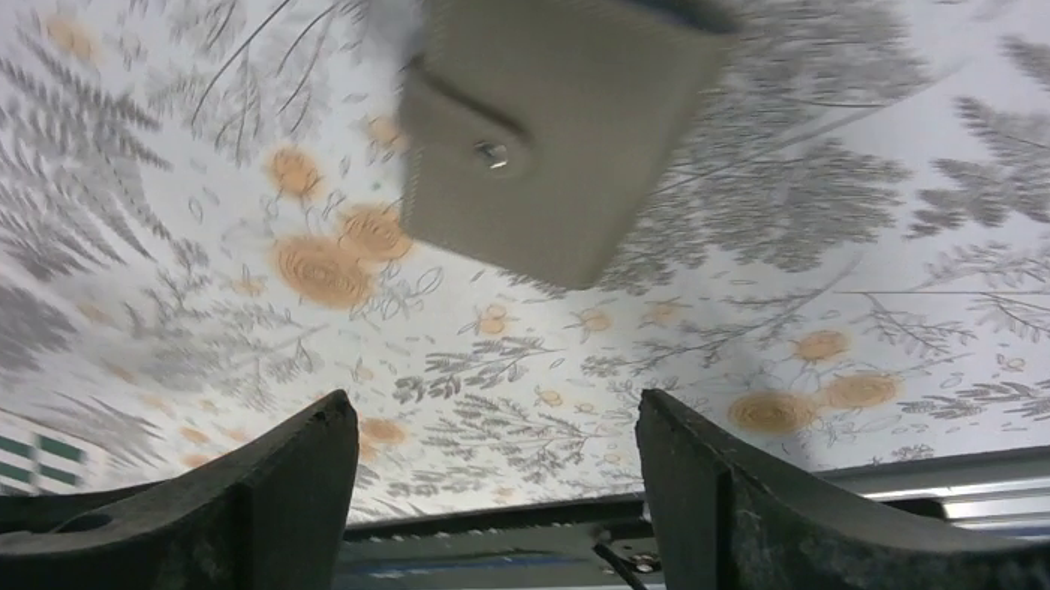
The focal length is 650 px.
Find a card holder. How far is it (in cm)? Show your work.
Position in the image: (566, 65)
Endpoints: (411, 65), (670, 151)
Apparent span = √((670 − 411)² + (151 − 65)²) = 273 px
True span ≈ 7.9 cm
Distance = focal length × true span / apparent span = 650 × 7.9 / 273 = 18.8 cm
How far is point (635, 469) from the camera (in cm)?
38.1
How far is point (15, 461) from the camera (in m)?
0.567
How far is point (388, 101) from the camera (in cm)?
21.0
